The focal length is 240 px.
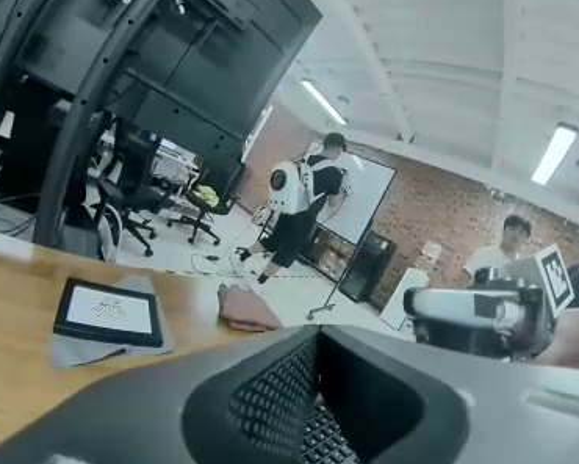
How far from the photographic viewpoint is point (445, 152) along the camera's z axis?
10.504 ft

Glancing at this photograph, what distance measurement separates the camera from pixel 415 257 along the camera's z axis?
10.165 ft

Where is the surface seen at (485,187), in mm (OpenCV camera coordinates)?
(2873, -632, 2719)

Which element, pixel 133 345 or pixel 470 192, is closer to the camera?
pixel 133 345

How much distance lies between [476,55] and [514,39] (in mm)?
558

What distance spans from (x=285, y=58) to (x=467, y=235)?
332.3cm

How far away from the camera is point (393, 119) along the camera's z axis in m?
3.313

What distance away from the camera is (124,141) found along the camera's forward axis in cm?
147.3

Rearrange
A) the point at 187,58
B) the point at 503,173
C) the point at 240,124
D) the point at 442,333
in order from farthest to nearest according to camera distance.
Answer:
the point at 503,173, the point at 240,124, the point at 187,58, the point at 442,333

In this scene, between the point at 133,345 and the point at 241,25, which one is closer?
the point at 133,345

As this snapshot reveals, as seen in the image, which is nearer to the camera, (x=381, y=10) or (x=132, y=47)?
(x=132, y=47)

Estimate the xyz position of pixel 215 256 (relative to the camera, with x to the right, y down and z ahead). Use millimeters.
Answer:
(-782, 258, 2461)

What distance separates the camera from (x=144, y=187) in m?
1.599

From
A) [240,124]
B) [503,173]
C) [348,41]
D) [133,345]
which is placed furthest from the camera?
[503,173]

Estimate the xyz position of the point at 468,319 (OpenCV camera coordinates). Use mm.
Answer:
(143, 74, 154)

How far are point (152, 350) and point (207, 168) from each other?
2787 millimetres

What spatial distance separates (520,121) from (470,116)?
24.69 inches

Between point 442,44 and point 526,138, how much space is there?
1.572m

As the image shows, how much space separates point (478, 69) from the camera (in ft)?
4.912

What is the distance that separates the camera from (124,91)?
0.459 metres

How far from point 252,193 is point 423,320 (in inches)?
162.79

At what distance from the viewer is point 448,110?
92.43 inches

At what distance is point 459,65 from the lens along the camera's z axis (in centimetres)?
159.8
